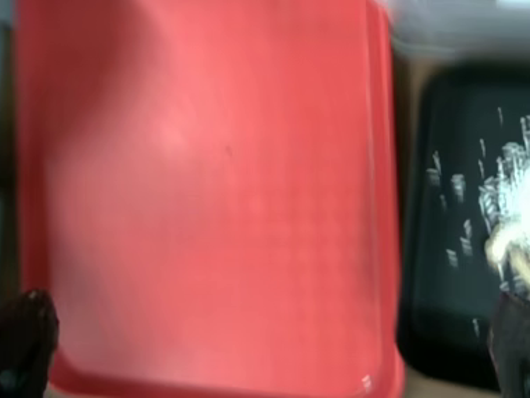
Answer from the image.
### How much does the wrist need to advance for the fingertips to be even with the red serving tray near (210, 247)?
0.200 metres or so.

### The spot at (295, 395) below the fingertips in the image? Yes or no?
Yes.

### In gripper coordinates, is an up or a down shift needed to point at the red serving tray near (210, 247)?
It's down.

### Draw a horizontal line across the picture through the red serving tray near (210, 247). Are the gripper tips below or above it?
In the picture, the gripper tips are below the red serving tray near (210, 247).

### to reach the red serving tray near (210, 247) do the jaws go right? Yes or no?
No

